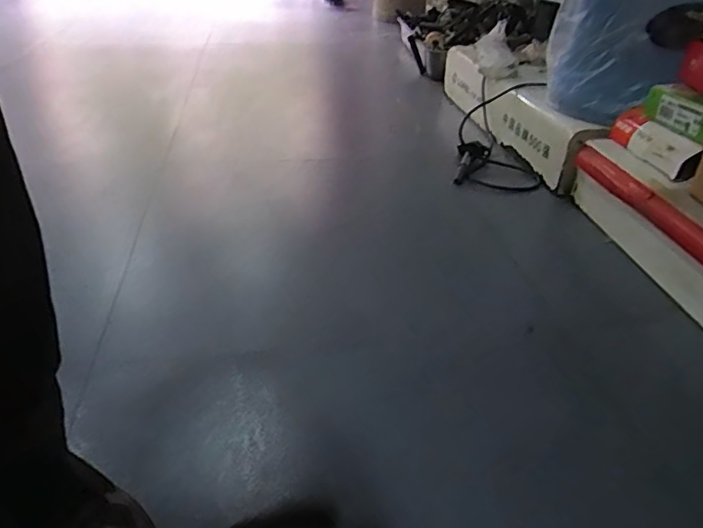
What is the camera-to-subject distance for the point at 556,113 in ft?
3.763

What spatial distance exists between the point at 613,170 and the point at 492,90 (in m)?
0.496

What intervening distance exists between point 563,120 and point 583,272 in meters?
0.327

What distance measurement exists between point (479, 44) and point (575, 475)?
124.1 cm

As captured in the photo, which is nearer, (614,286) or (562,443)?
(562,443)

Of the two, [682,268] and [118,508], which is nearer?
[118,508]

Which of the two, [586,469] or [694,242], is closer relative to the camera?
[586,469]

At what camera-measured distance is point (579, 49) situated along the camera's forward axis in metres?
1.081

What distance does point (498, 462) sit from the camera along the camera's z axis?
0.617 meters

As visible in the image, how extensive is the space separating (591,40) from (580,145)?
0.205 metres

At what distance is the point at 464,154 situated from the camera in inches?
46.91

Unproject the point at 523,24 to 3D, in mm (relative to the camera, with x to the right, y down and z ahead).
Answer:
(516, -711, 1612)

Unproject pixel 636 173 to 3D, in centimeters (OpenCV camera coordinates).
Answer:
(50.2, -15.8, 94.7)

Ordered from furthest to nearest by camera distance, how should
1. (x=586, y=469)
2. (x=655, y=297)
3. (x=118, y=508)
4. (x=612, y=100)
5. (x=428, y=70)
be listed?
(x=428, y=70), (x=612, y=100), (x=655, y=297), (x=586, y=469), (x=118, y=508)

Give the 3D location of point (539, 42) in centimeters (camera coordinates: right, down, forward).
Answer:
(49.5, -58.1, 142.1)

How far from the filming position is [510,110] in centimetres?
128.2

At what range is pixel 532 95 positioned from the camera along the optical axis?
123.9 cm

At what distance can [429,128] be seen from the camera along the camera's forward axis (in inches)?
58.93

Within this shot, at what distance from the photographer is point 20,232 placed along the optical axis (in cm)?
41.6

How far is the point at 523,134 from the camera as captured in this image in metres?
1.219

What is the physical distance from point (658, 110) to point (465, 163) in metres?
0.373

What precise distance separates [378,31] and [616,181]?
2007 mm

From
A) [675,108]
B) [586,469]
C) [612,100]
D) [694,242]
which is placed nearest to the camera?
[586,469]
